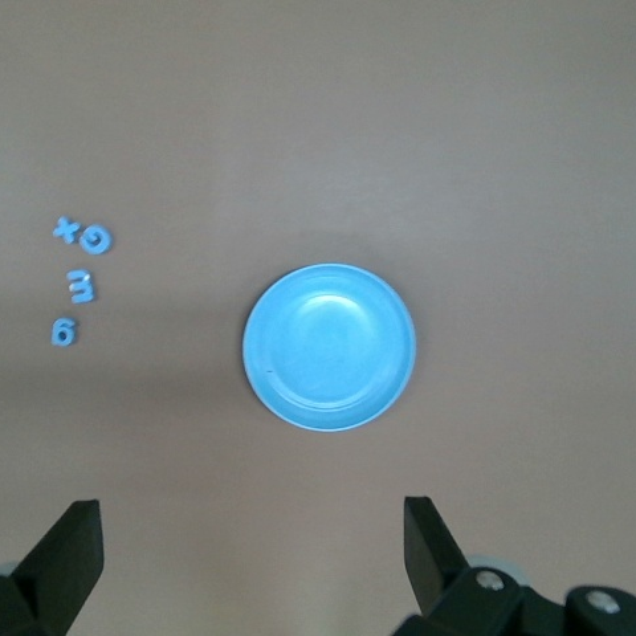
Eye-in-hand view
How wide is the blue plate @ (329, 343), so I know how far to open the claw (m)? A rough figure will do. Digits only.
0.20

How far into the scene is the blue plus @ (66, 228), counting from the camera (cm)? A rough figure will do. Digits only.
59

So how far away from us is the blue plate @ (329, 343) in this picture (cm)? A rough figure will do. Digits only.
61

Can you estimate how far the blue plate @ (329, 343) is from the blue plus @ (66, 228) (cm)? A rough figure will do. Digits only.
33

